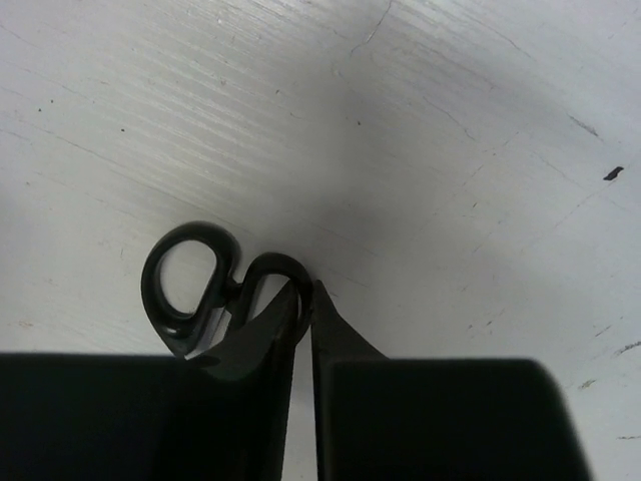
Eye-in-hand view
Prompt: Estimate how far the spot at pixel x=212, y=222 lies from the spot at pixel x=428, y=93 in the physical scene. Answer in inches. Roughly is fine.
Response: I get 3 in.

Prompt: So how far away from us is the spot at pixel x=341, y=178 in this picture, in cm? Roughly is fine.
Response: It's roughly 13 cm from the lens.

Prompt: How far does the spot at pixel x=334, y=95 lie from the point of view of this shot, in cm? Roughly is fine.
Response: Around 12 cm.

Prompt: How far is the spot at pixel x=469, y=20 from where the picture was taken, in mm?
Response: Depth: 104 mm.

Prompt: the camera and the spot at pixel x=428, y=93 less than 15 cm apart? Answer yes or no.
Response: yes

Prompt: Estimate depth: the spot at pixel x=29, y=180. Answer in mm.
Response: 133 mm or so.

